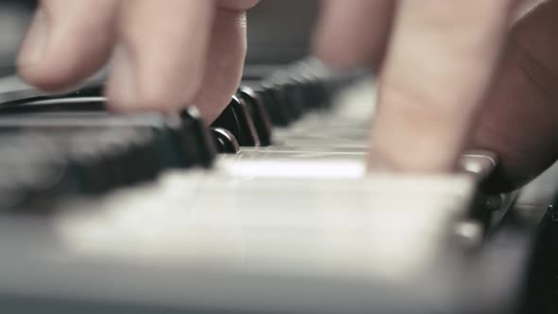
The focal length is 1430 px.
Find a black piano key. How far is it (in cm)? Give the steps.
Location: (258, 114)
Edge pixels: (243, 86), (270, 144)
Apparent size = √((270 - 243)² + (144 - 86)²) = 64 px
Actual size ≈ 1.3 cm
Distance from the camera = focal length × actual size / apparent size = 1430 × 1.3 / 64 = 29.0 cm
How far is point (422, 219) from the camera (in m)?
0.16
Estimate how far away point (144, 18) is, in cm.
20.9
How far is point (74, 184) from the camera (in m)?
0.18
